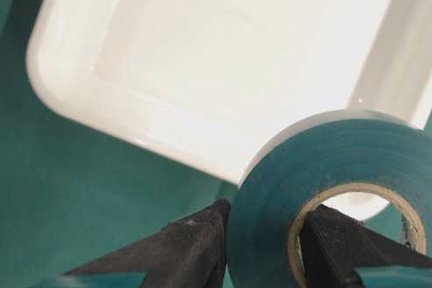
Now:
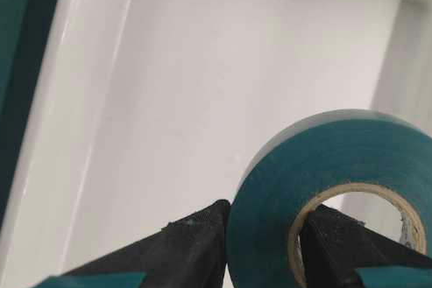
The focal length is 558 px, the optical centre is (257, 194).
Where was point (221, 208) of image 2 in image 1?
on the gripper
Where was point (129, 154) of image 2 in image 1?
out of view
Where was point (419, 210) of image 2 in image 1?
moved
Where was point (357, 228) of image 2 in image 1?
on the gripper
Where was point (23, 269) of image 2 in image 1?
[67, 16]
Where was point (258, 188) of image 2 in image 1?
moved
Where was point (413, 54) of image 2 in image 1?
out of view
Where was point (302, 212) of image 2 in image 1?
moved
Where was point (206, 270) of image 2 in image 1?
on the gripper
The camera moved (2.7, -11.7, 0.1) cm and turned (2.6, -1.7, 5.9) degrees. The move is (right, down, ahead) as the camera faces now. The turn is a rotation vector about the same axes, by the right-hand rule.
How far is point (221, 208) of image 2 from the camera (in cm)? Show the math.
Match in image 1: it moves with the camera, so can't triangulate
Depth by eye ≈ 15.5 cm
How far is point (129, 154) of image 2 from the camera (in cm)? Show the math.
Match in image 1: out of view, so can't triangulate
Depth by eye ≈ 34.3 cm
